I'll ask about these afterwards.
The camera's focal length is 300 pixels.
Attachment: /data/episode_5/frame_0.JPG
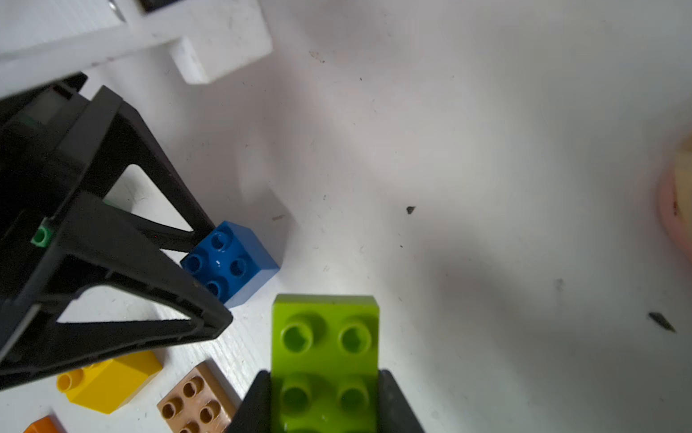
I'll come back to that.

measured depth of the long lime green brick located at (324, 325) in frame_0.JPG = 8.2 cm.
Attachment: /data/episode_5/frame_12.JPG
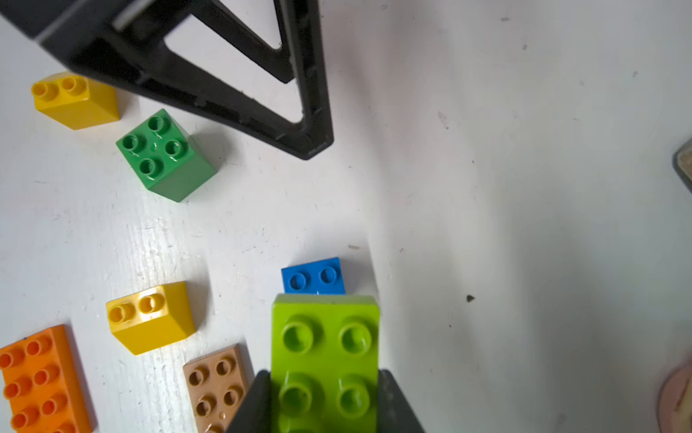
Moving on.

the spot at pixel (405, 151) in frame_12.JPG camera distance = 21.3 cm.
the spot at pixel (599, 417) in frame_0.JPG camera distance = 16.9 cm.
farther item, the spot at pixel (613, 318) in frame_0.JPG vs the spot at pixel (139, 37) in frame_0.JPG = The spot at pixel (613, 318) in frame_0.JPG.
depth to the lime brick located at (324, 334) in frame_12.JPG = 8.2 cm.
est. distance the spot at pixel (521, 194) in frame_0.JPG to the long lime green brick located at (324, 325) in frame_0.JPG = 15.6 cm.
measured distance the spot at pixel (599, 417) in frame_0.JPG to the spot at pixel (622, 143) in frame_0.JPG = 14.1 cm.
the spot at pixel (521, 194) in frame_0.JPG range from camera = 18.7 cm.
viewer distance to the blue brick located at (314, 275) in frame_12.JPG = 17.1 cm.
